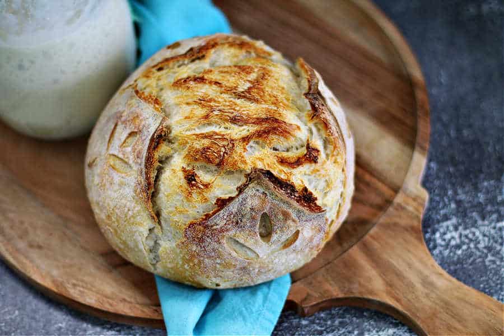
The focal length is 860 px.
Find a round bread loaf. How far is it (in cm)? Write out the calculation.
Pixel: (219, 164)
Edges: (87, 182), (351, 146)
Apparent size = sqrt((351 - 87)^2 + (182 - 146)^2) = 266 px
Real size ≈ 20.0 cm
Distance = focal length * real size / apparent size = 860 * 20.0 / 266 = 64.7 cm
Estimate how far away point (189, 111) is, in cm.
65.0
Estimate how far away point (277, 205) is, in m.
0.628
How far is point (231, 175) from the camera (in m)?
0.632
